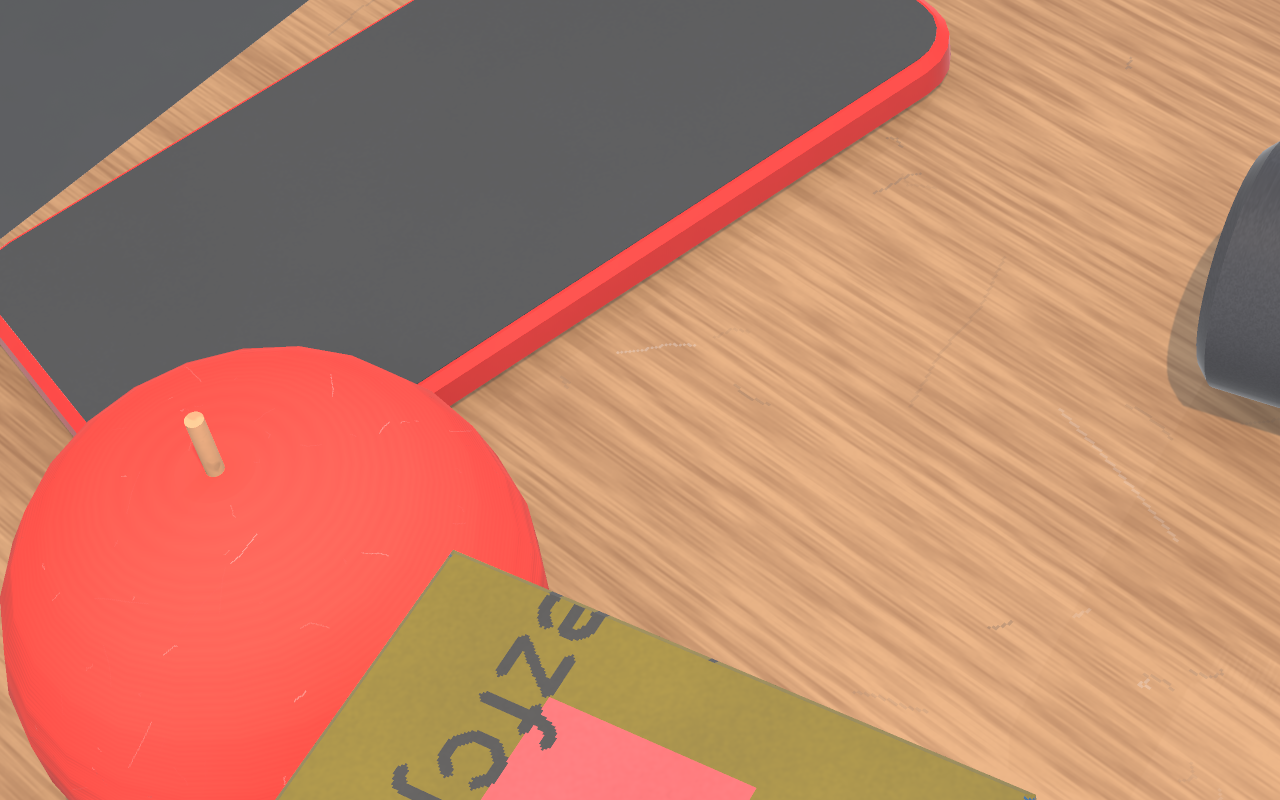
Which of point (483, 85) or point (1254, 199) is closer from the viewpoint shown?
point (1254, 199)

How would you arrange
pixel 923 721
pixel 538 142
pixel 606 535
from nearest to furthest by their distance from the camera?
pixel 923 721 → pixel 606 535 → pixel 538 142

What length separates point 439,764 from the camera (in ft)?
0.980

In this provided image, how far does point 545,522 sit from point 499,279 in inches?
1.70

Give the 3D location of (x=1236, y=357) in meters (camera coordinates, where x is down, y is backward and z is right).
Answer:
(-0.006, -0.392, 0.084)

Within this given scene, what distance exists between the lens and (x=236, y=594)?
0.337m

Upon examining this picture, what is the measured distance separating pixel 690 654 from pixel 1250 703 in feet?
0.368

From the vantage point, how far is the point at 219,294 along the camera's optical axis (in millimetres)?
443

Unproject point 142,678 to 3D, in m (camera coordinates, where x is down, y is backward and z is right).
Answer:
(0.034, -0.338, -0.061)

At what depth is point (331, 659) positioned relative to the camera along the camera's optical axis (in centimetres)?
33.7

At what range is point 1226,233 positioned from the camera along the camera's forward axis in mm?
388

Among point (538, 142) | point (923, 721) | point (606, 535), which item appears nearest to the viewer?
point (923, 721)

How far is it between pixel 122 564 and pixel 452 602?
0.052 meters

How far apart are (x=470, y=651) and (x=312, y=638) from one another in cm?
3.6

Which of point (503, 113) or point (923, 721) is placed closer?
point (923, 721)

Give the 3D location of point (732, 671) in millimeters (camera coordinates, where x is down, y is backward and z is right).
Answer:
(29, -301, 10)

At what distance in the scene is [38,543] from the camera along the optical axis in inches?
13.86

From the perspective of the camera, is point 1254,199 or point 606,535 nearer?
point 1254,199

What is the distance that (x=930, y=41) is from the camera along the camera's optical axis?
45.6cm

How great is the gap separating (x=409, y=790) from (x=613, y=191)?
16.7 cm

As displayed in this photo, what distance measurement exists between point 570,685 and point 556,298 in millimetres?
139

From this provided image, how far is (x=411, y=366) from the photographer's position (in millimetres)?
428

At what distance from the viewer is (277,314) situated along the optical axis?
0.438 metres
